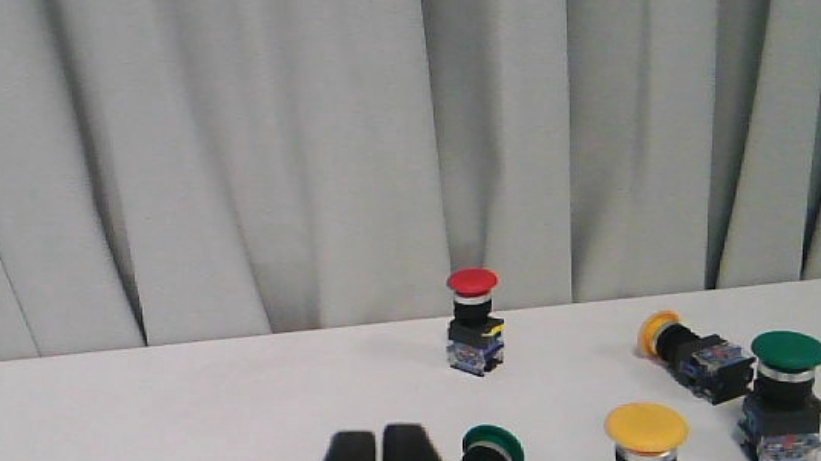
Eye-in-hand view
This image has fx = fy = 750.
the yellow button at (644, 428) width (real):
0.037 metres
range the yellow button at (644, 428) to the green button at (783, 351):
0.113 metres
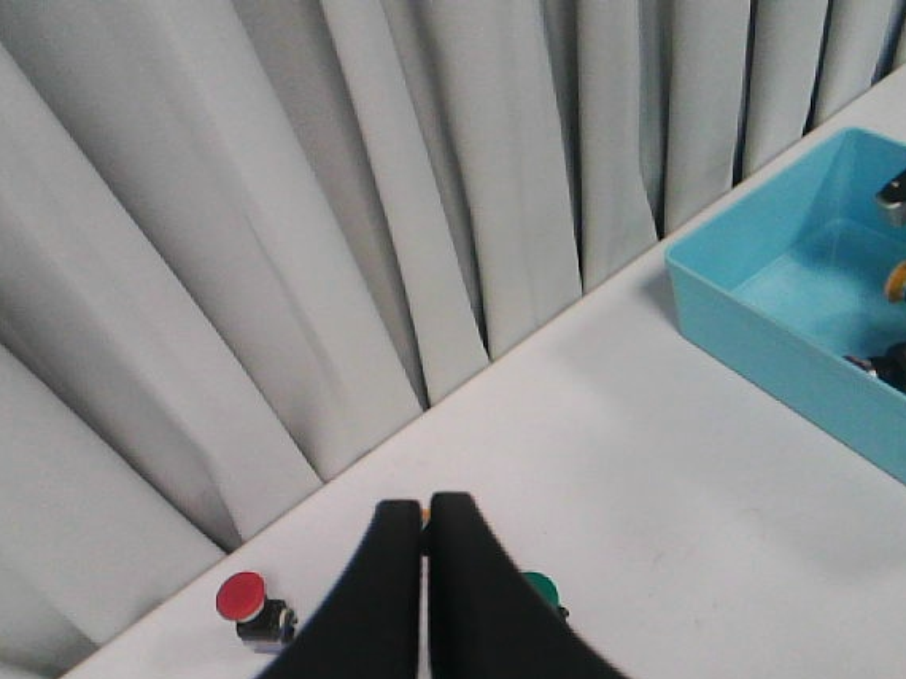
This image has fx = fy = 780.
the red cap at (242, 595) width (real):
0.036 metres
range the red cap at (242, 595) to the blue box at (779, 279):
0.557 metres
